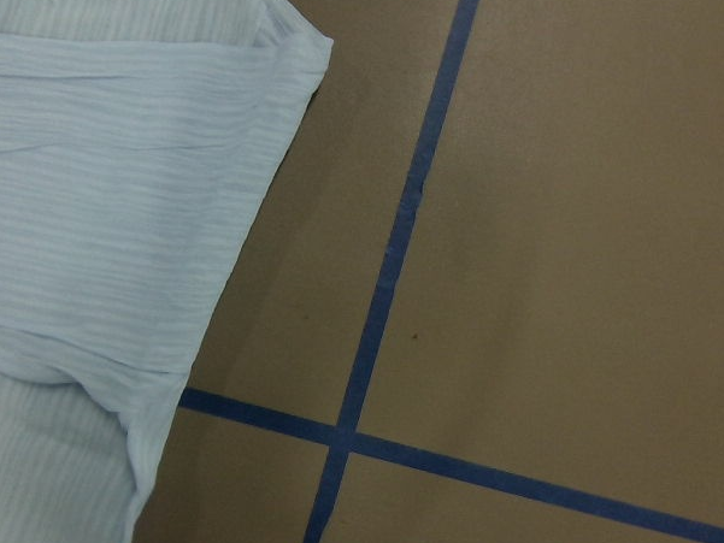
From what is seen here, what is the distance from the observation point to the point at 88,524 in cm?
25.5

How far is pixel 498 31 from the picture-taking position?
28.3 centimetres

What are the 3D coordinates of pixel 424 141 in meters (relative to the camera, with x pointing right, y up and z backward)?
(0.031, 0.065, -0.278)

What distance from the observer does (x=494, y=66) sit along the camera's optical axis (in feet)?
0.926

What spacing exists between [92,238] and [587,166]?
245mm

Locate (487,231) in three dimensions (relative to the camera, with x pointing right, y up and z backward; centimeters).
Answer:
(6.2, 2.0, -27.8)

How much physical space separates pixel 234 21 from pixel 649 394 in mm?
277

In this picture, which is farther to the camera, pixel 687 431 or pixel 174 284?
pixel 687 431

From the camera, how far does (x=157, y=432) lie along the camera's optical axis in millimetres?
252

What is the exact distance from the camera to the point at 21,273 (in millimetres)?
258

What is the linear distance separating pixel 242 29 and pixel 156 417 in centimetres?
18.8

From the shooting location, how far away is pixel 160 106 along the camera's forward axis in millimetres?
267

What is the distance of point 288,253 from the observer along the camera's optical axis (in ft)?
0.887

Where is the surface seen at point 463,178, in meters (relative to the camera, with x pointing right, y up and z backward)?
(0.051, 0.046, -0.278)

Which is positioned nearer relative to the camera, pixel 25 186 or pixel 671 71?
pixel 25 186

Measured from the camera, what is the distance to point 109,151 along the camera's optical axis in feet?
0.869

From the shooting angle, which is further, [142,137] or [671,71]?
[671,71]

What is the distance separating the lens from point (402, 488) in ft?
0.880

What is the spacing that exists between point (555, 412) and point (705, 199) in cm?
13.5

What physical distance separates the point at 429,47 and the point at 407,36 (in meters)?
0.012

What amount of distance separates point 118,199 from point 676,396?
0.290 meters
